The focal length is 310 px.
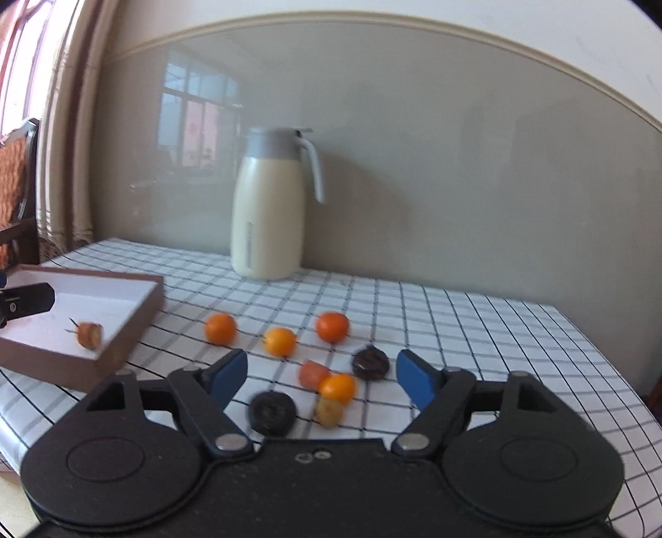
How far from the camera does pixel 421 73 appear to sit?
49.5cm

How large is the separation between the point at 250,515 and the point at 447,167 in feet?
2.065

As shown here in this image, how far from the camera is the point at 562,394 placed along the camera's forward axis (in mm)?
295

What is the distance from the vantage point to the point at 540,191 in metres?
0.519

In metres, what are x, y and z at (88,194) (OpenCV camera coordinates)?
(-0.687, -0.255, 0.674)

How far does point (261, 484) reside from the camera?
45 millimetres

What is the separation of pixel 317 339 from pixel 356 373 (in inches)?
3.54

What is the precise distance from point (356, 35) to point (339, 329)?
582 millimetres

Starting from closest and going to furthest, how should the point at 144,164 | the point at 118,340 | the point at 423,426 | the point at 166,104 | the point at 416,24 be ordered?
the point at 423,426 < the point at 118,340 < the point at 416,24 < the point at 166,104 < the point at 144,164

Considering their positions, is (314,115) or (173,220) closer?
(314,115)

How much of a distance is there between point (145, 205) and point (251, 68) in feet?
1.424

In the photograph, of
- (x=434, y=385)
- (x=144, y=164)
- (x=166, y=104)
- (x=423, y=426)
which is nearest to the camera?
(x=423, y=426)

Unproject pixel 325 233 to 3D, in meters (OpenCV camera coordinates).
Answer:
(0.000, -0.101, 0.636)

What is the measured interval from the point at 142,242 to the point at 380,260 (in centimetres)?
61.9

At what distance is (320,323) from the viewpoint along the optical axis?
38.2 centimetres

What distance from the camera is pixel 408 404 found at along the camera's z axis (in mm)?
292

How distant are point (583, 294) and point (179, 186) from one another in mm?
1023

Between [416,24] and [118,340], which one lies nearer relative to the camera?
[118,340]

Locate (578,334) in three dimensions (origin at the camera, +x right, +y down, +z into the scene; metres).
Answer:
(0.498, 0.102, 0.451)

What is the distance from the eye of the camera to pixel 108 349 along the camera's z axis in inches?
9.56

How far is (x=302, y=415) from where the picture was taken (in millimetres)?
266

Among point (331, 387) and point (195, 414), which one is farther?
point (331, 387)

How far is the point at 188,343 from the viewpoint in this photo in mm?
348
